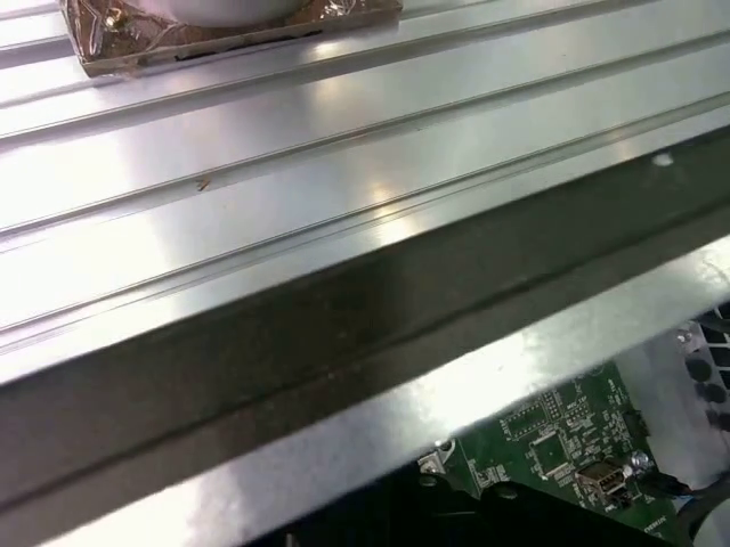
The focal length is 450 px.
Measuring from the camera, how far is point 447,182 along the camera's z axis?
24.1 cm

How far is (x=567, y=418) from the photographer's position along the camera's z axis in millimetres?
208

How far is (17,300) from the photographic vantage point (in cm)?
18.8

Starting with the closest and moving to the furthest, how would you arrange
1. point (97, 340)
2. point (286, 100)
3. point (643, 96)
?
point (97, 340)
point (286, 100)
point (643, 96)

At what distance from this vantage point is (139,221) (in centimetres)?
20.3

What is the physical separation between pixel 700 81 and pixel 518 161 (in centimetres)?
14.9

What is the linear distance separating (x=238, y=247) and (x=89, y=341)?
0.074 metres

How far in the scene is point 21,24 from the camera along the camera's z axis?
0.201 meters

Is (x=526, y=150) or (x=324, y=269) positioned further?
(x=526, y=150)

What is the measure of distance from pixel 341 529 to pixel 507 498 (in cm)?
4.0

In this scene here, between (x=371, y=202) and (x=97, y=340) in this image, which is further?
(x=371, y=202)

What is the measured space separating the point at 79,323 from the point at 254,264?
0.078m

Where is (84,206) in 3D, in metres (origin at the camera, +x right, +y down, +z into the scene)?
(-0.122, -0.032, 0.197)

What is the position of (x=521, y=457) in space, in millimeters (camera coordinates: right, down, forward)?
(71, 80, 200)

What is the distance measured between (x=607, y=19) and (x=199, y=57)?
247 mm

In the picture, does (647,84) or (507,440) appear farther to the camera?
(647,84)

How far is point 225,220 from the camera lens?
0.211 m

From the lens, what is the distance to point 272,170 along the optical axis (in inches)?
8.72

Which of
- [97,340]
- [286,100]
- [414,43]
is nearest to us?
[97,340]

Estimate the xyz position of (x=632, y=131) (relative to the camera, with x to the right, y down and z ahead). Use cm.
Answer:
(16.4, -8.9, 27.2)

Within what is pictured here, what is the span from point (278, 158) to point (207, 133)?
35mm

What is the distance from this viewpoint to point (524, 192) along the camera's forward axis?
248mm

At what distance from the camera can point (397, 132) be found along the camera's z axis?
23.9cm
